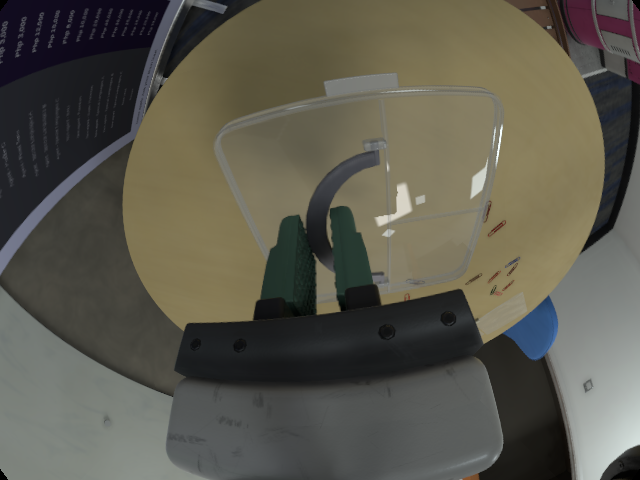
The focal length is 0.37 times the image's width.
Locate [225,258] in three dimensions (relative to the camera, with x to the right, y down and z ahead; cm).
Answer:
(-10.2, 2.0, 24.2)

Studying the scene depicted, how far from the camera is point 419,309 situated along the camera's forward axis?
61 mm

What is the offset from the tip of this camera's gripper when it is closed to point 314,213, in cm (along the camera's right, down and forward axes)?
(-0.4, -1.2, -1.6)

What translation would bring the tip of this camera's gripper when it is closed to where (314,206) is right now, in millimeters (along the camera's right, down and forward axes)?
(-4, -15, -18)

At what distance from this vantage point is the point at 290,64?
0.399 feet

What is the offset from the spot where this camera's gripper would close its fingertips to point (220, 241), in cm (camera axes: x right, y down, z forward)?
(-10.2, 0.3, 9.4)

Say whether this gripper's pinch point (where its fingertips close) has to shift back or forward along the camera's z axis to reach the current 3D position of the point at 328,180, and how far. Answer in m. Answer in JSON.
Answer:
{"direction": "back", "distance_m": 0.028}

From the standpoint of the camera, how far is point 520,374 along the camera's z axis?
6.050 ft

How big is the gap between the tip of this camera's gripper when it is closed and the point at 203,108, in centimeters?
12.5

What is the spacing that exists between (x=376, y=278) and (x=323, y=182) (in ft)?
0.26

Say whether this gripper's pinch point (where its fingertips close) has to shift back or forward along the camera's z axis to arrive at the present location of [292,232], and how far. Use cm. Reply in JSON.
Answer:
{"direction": "back", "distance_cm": 2.2}

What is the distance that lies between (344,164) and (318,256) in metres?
0.06

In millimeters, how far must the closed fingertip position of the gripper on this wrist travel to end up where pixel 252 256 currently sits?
132

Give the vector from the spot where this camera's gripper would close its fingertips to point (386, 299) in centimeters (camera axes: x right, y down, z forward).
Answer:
(8.7, 8.1, 17.0)

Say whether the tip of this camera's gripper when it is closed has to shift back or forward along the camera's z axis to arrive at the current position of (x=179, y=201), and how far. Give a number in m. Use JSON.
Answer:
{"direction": "forward", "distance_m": 0.059}

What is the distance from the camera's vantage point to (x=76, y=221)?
1.451ft

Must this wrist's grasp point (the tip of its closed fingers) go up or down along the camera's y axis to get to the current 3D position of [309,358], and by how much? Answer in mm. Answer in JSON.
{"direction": "down", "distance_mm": 33}

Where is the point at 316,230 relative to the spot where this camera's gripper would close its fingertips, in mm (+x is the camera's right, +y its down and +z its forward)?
(-3, -4, -8)

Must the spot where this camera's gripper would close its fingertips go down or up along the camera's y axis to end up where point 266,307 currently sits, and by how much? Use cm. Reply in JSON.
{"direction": "down", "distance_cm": 2.5}
